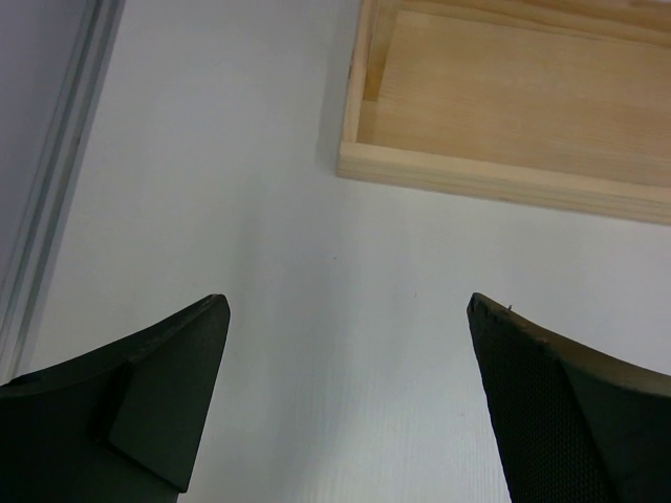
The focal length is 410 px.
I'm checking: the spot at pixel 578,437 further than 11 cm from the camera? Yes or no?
no
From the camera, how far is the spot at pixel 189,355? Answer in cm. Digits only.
11.7
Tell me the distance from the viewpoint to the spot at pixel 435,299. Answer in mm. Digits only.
400
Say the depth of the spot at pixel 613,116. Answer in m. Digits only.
0.454
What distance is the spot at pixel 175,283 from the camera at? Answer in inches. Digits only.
15.4
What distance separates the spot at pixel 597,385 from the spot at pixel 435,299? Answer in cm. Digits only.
33.3
